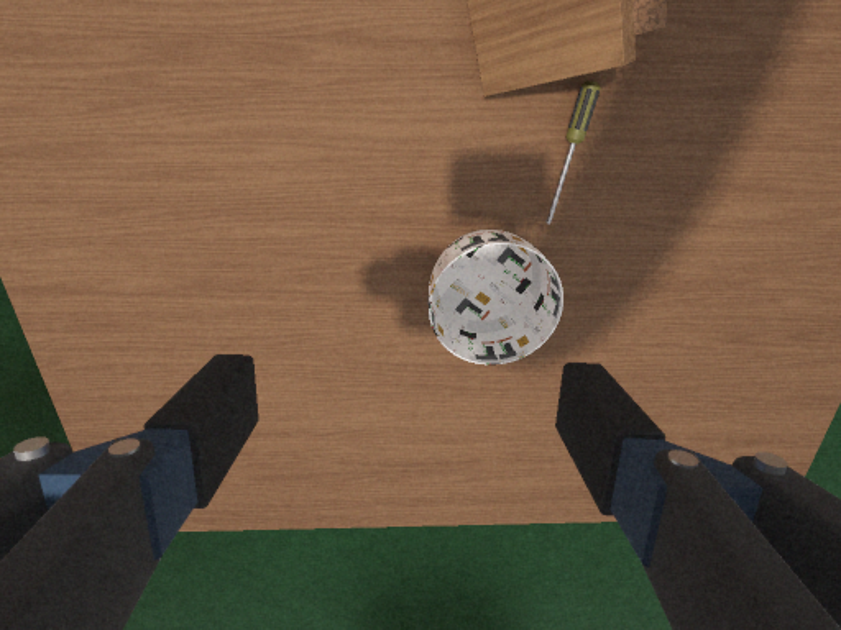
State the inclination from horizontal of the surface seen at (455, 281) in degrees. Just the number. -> 0
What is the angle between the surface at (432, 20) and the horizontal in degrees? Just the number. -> 0
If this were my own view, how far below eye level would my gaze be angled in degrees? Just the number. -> 64
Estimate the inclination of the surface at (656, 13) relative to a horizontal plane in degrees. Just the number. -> 0
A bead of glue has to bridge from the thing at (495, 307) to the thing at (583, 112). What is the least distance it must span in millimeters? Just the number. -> 23
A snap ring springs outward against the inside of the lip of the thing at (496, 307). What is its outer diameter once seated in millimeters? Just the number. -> 100
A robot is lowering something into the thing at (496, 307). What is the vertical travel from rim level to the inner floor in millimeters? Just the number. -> 60
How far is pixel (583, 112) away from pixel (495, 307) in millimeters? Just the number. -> 171
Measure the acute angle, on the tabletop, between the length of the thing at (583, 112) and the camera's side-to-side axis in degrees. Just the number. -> 79
